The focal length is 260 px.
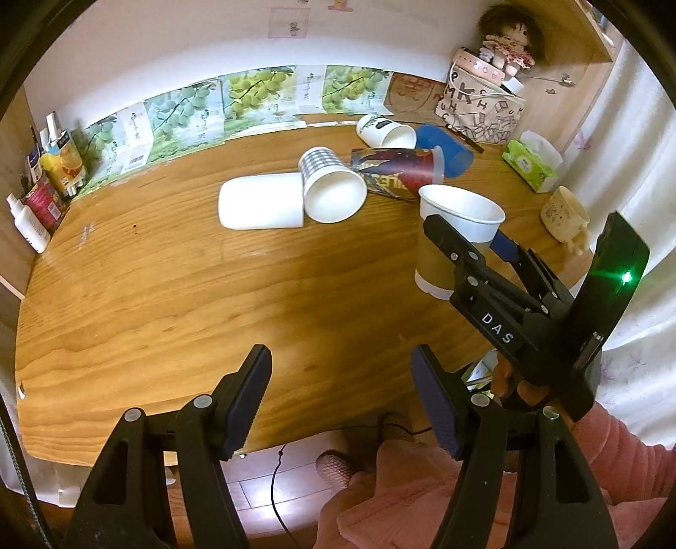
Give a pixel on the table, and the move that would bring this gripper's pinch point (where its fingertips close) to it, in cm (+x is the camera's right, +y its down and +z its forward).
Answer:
[169, 296], offset (-18.0, -2.0, 10.4)

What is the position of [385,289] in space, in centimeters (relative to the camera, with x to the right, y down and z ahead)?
(4.9, 0.7, 27.4)

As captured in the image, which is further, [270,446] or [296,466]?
[296,466]

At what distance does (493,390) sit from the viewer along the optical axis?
0.564 feet

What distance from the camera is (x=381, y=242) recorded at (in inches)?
11.97

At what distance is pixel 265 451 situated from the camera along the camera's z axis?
2.505 ft

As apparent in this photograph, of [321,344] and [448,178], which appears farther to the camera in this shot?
[448,178]

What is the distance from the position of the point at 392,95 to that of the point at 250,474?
123.9cm

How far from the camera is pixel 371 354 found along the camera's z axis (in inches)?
9.33

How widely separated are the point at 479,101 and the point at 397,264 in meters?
0.484

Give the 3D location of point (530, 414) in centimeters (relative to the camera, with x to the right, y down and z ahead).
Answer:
(7.0, 4.8, 6.6)

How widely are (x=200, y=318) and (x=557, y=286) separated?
12.94 inches

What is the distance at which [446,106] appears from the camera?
0.514 m

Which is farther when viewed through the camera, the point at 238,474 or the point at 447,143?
the point at 238,474

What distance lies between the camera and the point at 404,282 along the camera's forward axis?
0.281 metres

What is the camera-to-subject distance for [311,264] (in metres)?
0.276

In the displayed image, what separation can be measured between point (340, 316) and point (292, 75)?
475 millimetres

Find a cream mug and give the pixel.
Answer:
[564, 218]

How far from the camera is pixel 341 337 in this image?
242 mm

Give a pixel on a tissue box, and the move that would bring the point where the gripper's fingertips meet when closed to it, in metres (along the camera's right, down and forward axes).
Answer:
(530,165), offset (0.445, -0.306, 0.303)
